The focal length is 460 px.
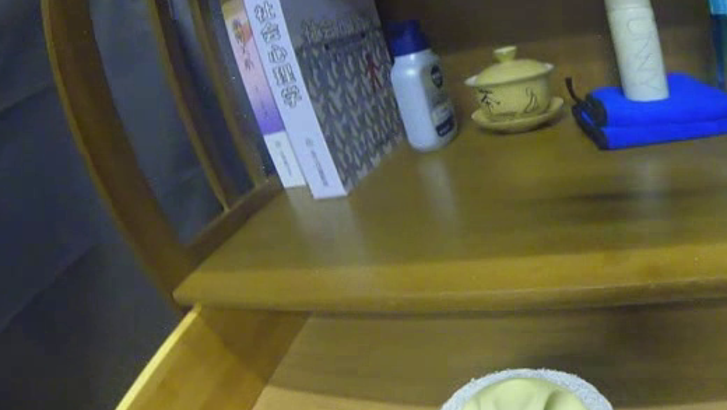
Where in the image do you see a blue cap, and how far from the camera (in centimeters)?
(406,35), 37.4 centimeters

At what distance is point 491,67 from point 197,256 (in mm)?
313

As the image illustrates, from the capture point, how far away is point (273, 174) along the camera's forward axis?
1.485 ft

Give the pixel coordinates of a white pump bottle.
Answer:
[635,30]

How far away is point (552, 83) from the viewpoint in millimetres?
449

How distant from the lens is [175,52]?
34.7 centimetres

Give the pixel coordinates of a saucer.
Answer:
(515,123)

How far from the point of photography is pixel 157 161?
34.3 cm

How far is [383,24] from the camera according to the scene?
0.50 meters

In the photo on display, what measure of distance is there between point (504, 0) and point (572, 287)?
1.275ft

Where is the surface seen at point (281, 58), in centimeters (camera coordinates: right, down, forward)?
(-7.0, -12.8, 33.6)

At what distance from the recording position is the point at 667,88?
0.34 meters

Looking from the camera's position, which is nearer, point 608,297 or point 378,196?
point 608,297

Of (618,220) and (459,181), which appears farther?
(459,181)

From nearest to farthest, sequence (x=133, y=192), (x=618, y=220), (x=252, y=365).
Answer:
(x=618, y=220), (x=133, y=192), (x=252, y=365)

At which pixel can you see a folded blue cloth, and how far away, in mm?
(667, 114), 288 mm

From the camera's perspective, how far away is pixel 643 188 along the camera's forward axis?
240 mm

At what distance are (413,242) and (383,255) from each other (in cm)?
2.0

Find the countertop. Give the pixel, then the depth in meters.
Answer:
(576, 232), 0.222 meters

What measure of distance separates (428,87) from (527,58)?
151 mm

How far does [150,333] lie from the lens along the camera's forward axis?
0.32 m

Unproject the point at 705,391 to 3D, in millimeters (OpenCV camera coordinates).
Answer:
(197, 128, 195)
